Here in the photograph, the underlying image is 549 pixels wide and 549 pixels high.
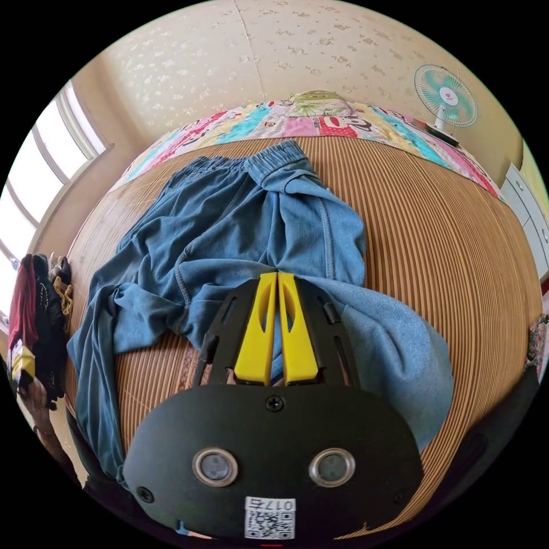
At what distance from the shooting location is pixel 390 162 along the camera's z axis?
0.872ft

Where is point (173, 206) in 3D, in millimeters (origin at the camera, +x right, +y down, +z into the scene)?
(-207, -154, 281)

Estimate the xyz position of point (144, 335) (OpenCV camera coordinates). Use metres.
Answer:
(-0.176, 0.077, 0.172)

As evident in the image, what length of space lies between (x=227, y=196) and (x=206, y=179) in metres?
0.100

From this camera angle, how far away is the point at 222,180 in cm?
29.2

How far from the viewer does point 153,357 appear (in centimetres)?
17.4

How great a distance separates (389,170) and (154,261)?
1.672ft

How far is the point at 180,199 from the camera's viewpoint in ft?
0.922

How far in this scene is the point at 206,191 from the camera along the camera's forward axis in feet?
0.906

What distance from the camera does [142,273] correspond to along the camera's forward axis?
217mm

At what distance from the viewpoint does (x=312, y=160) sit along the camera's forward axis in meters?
0.297

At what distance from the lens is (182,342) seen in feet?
0.581

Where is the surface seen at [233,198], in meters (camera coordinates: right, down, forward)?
(-0.070, -0.144, 0.260)

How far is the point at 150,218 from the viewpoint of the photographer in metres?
0.278

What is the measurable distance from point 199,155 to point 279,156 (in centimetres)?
38.0
